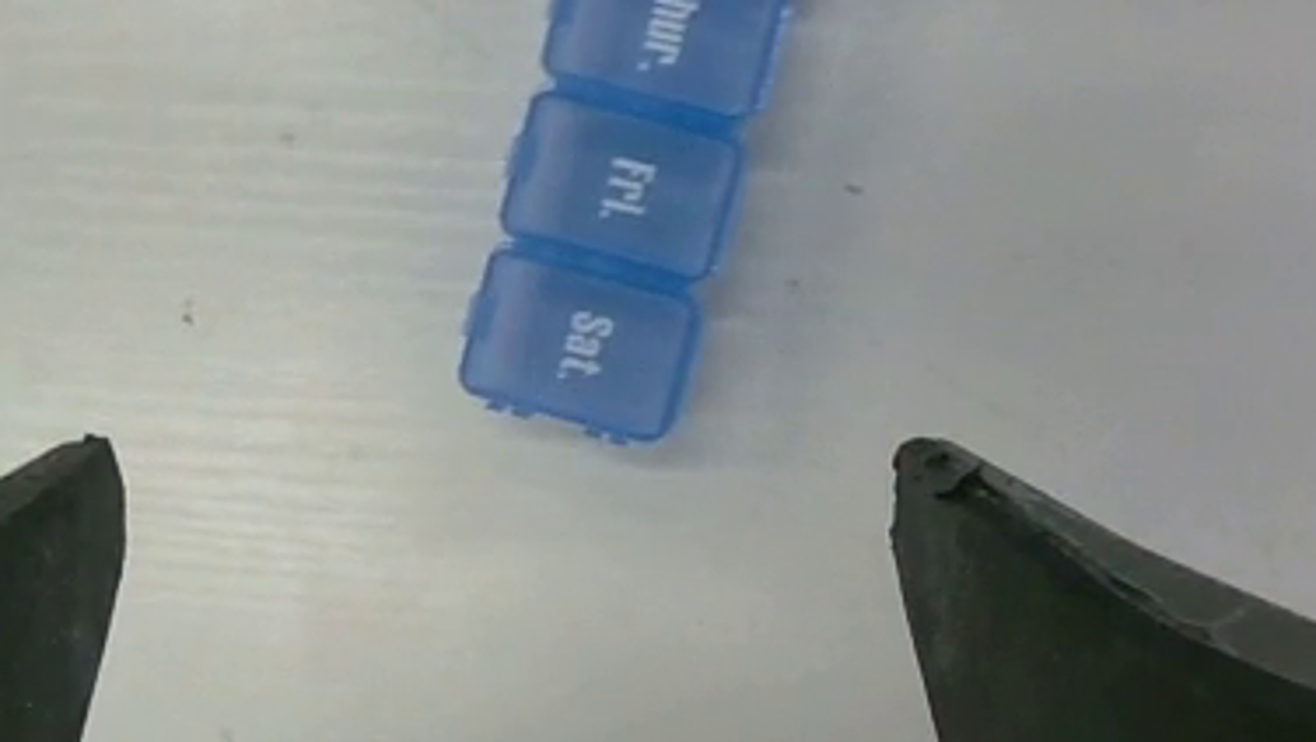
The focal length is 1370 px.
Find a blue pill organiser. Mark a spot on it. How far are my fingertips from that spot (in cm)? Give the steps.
Where the fingertips would meet: at (504, 467), depth ≈ 14.9 cm
Blue pill organiser: at (656, 29), depth ≈ 23.4 cm
Forward = object depth - fingertip depth = 23.4 - 14.9 = 8.5 cm
Right of the fingertips ≈ 2.5 cm
Down from the fingertips ≈ -6.5 cm
Distance = √(forward² + right² + down²) = √(8.5² + 2.5² + (-6.5)²) = 11.0 cm
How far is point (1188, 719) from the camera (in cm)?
8.5
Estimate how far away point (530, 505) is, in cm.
26.2
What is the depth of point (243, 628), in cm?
27.0
